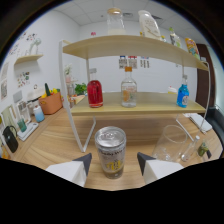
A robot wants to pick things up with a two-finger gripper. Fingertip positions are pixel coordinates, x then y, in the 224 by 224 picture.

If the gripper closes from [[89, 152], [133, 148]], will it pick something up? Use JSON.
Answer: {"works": true}

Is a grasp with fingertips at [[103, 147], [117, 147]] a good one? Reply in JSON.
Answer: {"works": false, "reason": "too_narrow"}

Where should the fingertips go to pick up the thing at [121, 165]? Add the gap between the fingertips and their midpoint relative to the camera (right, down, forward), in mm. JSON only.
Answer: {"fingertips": [[91, 148], [130, 145]], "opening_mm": 74, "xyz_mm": [-2, 65, 155]}

